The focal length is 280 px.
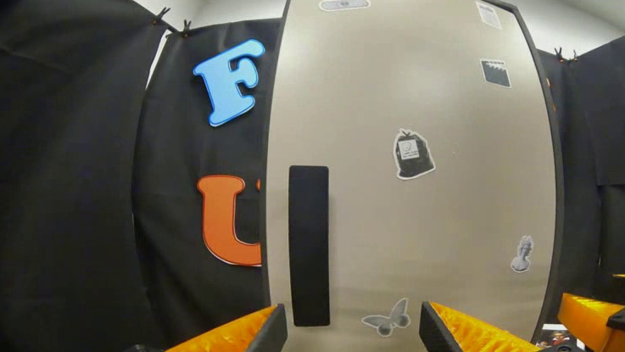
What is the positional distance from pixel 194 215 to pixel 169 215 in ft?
0.324

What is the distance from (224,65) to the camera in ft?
3.004

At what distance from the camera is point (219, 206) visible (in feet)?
2.595

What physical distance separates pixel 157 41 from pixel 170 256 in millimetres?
931

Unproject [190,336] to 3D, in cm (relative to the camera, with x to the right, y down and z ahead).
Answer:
(-48.0, 63.5, 75.0)

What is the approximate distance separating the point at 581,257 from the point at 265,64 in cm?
143.9

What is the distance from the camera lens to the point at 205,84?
0.899 m

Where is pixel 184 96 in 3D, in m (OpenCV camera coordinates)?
(-0.484, -0.332, 0.887)

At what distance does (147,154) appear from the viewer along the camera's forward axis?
2.705 ft

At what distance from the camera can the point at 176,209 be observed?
79.9 cm

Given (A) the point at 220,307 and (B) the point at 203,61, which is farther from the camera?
(B) the point at 203,61

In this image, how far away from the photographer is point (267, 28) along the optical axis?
96.1cm

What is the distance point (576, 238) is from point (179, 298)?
1433 mm

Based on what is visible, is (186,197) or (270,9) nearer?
(186,197)

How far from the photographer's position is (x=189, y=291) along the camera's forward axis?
764 mm

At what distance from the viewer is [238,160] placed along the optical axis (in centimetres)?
82.5

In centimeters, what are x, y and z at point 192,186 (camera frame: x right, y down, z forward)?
(-39.2, 3.2, 81.6)

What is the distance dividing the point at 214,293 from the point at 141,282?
285mm

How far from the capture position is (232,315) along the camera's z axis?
741 millimetres

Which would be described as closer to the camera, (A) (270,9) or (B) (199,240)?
(B) (199,240)

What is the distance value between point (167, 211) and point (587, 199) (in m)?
1.489
